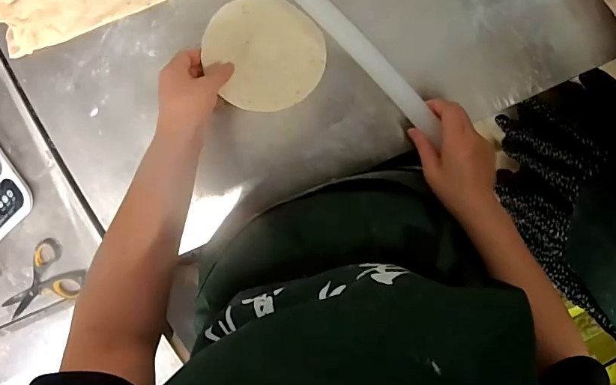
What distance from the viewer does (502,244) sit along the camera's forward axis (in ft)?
1.387

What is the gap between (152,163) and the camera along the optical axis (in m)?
0.401

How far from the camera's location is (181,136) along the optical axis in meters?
0.417

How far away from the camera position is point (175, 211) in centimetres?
40.7

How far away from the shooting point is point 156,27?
19.72 inches

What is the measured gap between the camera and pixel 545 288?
1.320ft

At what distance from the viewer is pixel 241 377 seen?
24.0cm

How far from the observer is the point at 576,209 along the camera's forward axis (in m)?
0.756

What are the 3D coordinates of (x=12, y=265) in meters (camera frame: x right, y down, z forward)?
(-0.458, 0.110, 0.607)

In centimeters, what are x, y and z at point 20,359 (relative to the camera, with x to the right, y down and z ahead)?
(-50.6, 29.8, 66.6)

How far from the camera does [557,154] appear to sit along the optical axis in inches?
33.33

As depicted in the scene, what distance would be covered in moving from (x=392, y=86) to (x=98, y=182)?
1.268ft

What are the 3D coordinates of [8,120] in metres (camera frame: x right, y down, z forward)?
(-0.405, -0.110, 0.535)

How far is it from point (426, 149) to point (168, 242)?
11.02 inches
